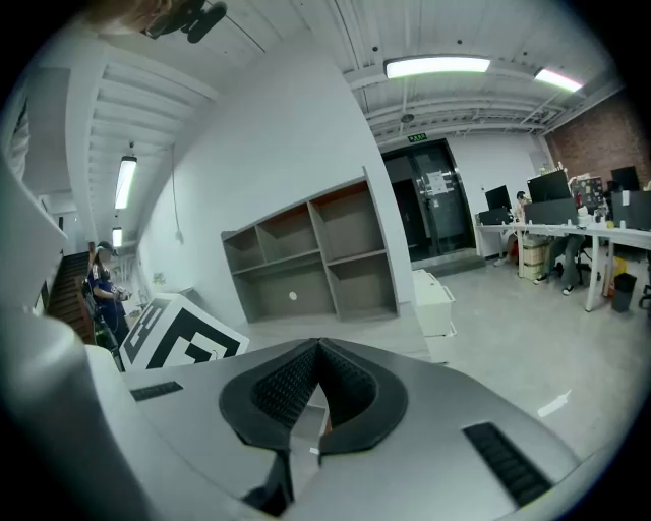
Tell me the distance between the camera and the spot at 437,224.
2.59m.

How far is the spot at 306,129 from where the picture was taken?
0.64m.

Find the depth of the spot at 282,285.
0.87m.

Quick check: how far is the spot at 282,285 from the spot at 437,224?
3.18m.

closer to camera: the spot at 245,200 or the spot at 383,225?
The spot at 383,225.

